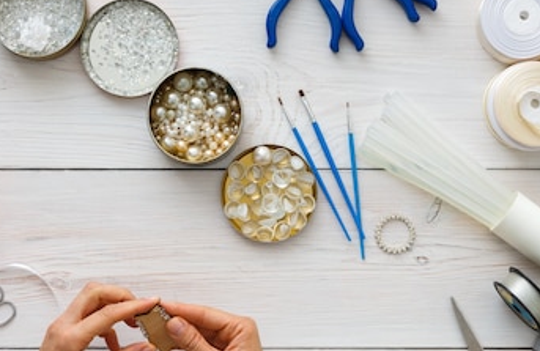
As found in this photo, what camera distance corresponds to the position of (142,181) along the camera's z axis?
127cm

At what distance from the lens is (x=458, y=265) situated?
1.30 metres

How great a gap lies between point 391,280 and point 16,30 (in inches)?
28.3

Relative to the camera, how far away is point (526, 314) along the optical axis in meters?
1.24

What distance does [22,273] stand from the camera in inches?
48.9

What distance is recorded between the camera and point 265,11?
129 centimetres

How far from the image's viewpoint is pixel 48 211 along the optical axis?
1257 millimetres

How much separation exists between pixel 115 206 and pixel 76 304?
0.65 ft

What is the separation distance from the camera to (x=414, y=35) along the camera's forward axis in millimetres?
1312

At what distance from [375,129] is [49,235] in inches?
21.8

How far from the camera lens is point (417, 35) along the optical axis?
4.30 feet

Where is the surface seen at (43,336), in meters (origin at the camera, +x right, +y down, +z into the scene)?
(-0.36, 0.26, 1.24)

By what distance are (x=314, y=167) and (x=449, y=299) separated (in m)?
0.30

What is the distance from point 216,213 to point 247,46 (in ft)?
0.90

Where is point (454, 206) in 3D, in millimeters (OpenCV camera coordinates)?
(293, 51, 1291)

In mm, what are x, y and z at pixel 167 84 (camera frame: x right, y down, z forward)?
(-160, -142, 1229)

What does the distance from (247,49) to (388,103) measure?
0.79 feet

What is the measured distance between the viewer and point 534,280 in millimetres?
1311
